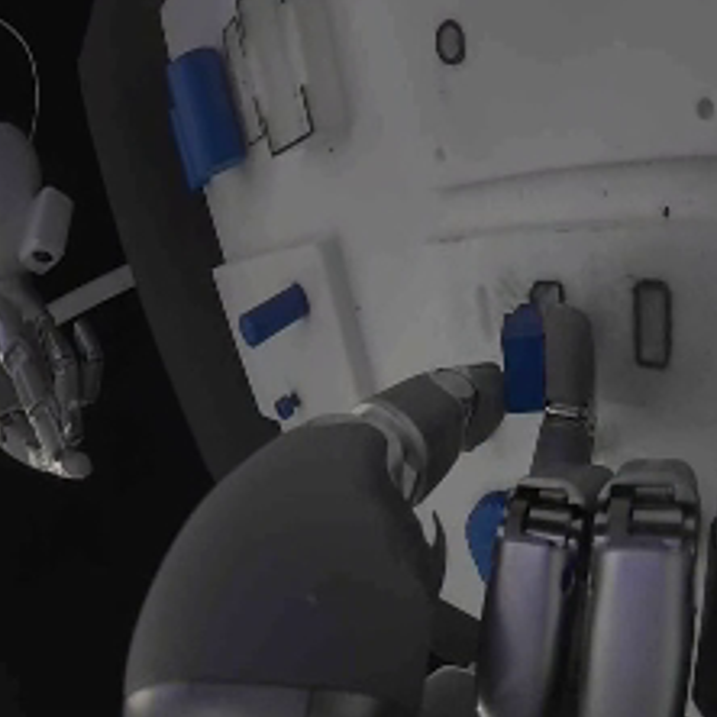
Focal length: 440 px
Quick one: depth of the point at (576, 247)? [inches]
4.9in, roughly.
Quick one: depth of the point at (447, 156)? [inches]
5.8in, roughly.
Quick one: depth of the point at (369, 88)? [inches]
6.9in, roughly.
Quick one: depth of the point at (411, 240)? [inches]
7.4in, roughly.
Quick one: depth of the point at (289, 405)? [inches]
11.5in, roughly.
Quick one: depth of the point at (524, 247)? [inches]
5.4in, roughly.
